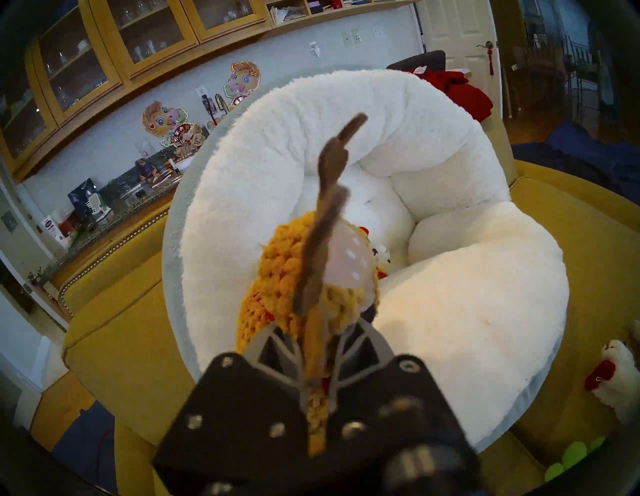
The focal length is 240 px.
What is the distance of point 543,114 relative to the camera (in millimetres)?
2261

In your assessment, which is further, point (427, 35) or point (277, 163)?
point (427, 35)

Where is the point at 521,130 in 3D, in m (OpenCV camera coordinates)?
(2.078, -1.224, 2.137)

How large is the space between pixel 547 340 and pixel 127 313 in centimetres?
59.9

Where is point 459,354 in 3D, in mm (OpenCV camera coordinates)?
(110, 83, 179)

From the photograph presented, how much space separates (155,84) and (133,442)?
1.678 meters

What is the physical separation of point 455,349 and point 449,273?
0.290 ft

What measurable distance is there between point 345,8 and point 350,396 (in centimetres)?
207.1

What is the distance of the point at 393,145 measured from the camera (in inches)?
12.64

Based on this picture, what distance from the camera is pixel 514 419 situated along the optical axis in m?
0.169

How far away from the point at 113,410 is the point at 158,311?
283 millimetres

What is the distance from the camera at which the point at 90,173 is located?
1.260m

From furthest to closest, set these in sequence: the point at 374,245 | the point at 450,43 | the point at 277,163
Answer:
the point at 450,43, the point at 374,245, the point at 277,163

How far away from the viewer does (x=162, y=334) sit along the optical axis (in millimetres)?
400

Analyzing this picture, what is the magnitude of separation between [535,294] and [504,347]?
7.5cm

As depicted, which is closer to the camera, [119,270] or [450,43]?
[119,270]

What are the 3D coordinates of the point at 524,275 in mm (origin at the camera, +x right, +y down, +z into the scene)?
(209, 27, 223)

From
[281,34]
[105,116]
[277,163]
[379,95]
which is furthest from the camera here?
[281,34]

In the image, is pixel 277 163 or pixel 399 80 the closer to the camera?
pixel 277 163

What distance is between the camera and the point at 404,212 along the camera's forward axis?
447 millimetres

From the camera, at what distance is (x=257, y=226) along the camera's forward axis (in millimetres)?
208

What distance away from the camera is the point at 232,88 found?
150.5 centimetres

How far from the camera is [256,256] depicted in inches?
8.36
